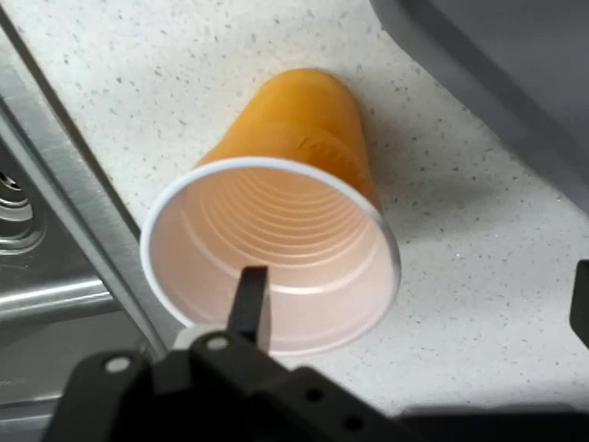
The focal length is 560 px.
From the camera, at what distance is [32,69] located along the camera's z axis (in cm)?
29.3

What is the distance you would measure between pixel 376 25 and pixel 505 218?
5.27 inches

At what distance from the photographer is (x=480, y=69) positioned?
25.7 cm

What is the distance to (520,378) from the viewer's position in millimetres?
395

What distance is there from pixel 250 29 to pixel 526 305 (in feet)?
0.782

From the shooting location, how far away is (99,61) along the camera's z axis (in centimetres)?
28.7

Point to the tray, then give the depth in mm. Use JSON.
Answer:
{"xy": [588, 44], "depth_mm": 250}

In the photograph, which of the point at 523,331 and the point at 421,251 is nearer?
the point at 421,251

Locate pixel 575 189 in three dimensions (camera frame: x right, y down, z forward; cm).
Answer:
(14.4, -1.6, 28.2)

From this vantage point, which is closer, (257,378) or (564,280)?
(257,378)

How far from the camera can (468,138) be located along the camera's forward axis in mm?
289

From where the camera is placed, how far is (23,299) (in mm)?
564

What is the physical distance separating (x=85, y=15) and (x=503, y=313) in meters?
0.297

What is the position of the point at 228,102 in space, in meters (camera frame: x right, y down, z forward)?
(-0.034, -0.061, 0.292)

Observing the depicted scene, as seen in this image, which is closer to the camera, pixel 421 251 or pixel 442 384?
pixel 421 251

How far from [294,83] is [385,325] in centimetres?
19.6

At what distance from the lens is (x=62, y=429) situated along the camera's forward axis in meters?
0.091

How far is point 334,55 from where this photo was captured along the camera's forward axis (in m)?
0.270

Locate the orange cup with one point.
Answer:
(311, 127)
